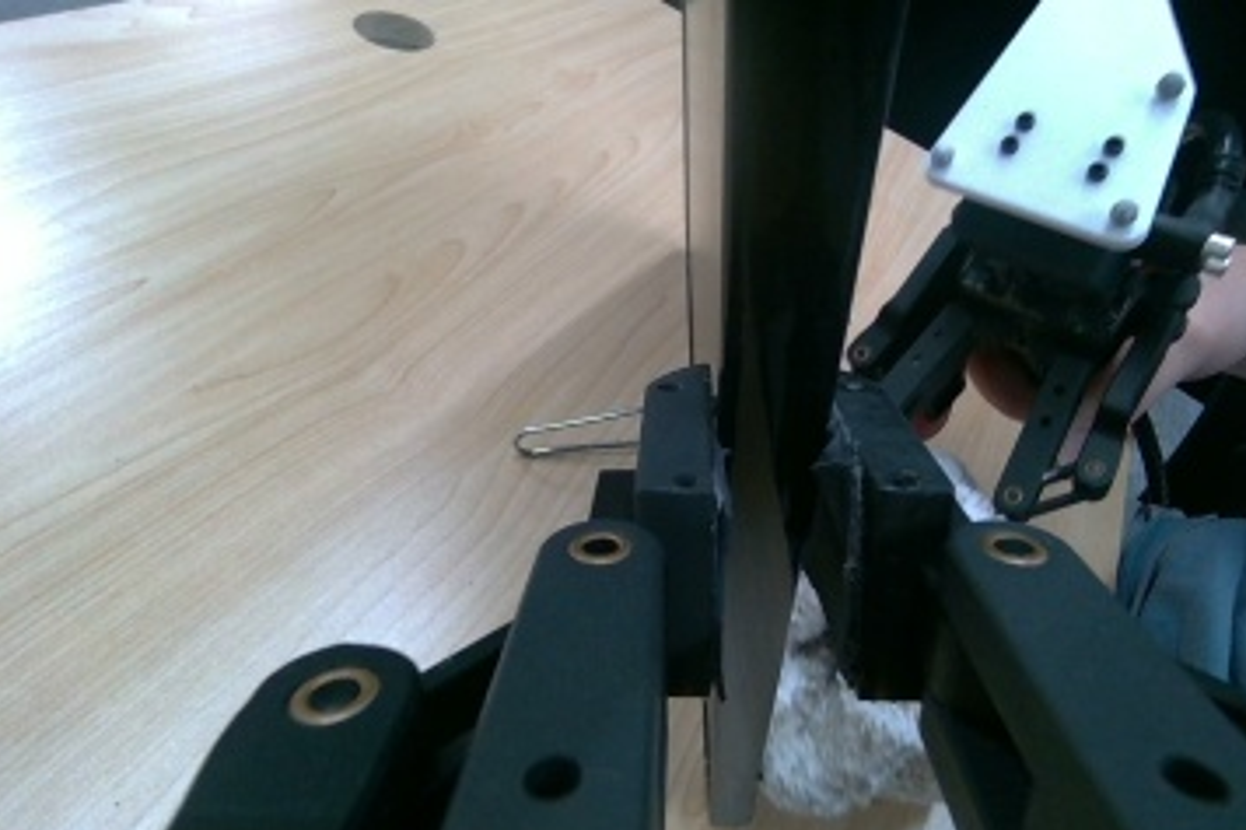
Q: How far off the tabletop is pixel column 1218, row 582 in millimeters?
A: 15 mm
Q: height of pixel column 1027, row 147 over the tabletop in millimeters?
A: 178 mm
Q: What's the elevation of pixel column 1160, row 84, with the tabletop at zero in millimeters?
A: 200 mm
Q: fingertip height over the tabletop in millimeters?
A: 159 mm
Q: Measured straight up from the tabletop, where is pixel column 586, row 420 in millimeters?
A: 0 mm
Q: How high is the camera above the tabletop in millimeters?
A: 241 mm
